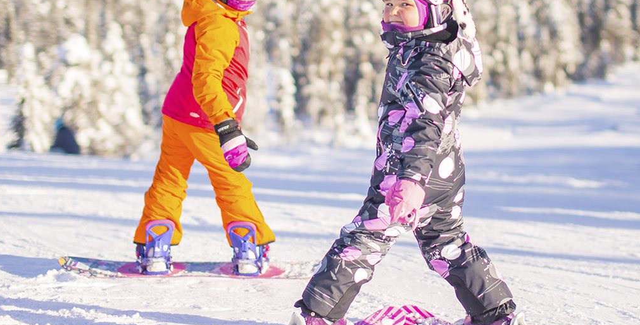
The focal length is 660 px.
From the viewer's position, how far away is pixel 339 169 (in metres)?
15.1

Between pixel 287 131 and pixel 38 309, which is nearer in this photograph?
pixel 38 309

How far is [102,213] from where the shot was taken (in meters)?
6.49

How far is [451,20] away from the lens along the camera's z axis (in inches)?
115

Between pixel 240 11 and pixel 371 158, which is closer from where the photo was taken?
pixel 240 11

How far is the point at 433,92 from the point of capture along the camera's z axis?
279cm

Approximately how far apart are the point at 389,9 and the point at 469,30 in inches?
14.9

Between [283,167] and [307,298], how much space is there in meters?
11.4

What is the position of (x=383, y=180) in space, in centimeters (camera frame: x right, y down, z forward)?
(29, 8, 298)

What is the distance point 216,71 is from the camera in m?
3.72

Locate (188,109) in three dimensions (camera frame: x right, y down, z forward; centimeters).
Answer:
(-79, -32, 404)

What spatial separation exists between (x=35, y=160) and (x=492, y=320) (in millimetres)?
8926

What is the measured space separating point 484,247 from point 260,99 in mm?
37351

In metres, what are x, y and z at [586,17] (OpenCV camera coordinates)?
(26.78, -14.58, 64.27)

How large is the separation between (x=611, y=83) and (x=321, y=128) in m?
31.3

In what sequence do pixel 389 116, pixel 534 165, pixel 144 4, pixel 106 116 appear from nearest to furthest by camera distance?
pixel 389 116 < pixel 534 165 < pixel 106 116 < pixel 144 4

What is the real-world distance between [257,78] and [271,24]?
9658 millimetres

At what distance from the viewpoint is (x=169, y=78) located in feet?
137

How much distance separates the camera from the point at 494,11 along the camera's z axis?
5227cm

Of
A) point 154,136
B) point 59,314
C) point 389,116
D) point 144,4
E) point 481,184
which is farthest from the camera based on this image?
point 144,4

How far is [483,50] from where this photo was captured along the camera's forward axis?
51.1 metres

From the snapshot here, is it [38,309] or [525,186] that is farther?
[525,186]

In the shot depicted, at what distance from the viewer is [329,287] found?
9.91 ft
